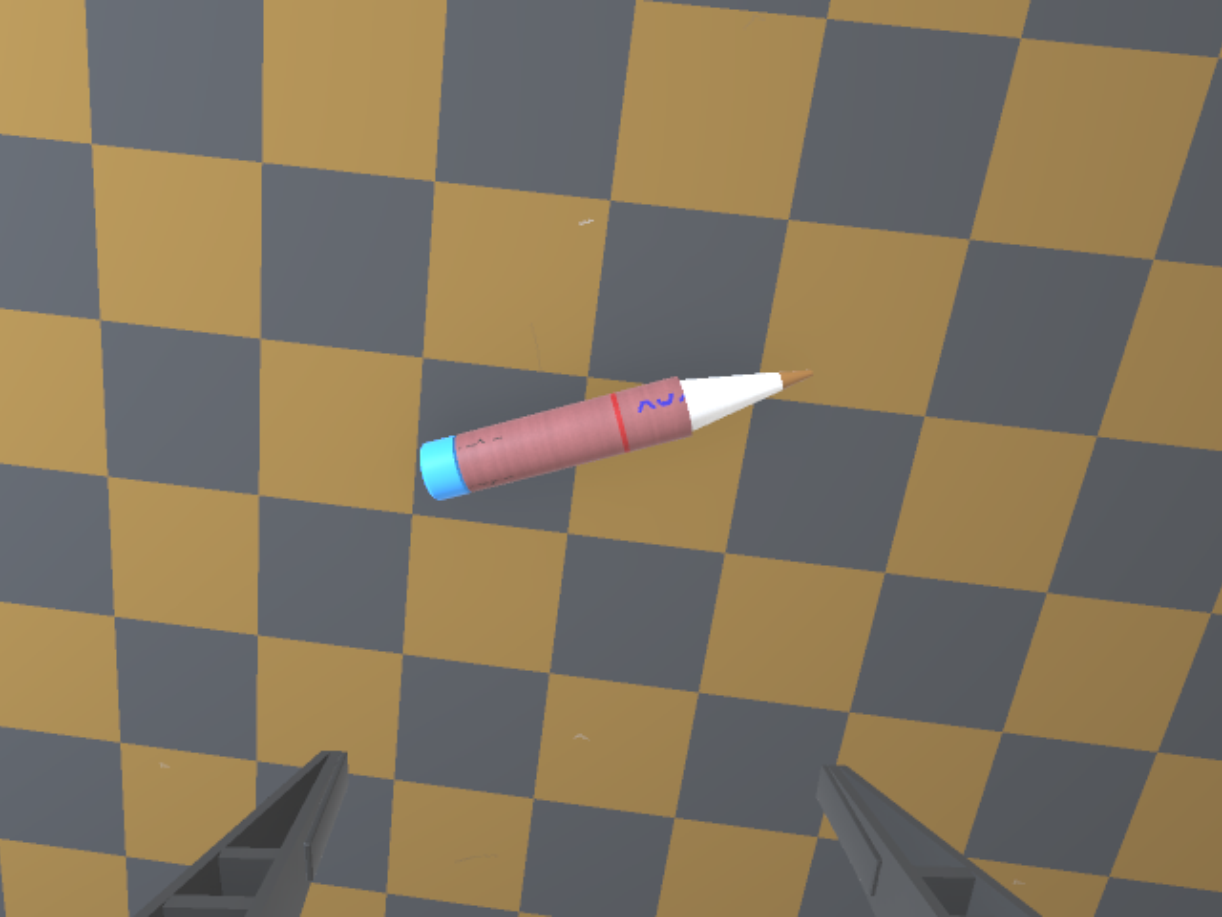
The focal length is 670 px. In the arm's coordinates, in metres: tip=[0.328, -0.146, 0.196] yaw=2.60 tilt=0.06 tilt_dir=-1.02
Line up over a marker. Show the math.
Marker: pixel (590, 430)
Where the gripper would land: (580, 534)
Error right in the picture ≈ 0.001 m
Error up in the picture ≈ 0.037 m
Picture right, in the arm's axes = (cos(yaw), sin(yaw)) = (cos(2.60), sin(2.60)) = (-0.857, 0.516)
Picture up, in the arm's axes = (-sin(yaw), cos(yaw)) = (-0.516, -0.857)
Move = error right · picture right + error up · picture up = 0.001 · (-0.857, 0.516) + 0.037 · (-0.516, -0.857) = (-0.020, -0.031) m
Goal = tip + move = (0.328, -0.146) + (-0.020, -0.031) = (0.308, -0.177) m
Length of the move = √((-0.020)² + (-0.031)²) = 0.037 m
Lined up before the move (within 0.02 m)? 0.037 ≥ 0.02, so no
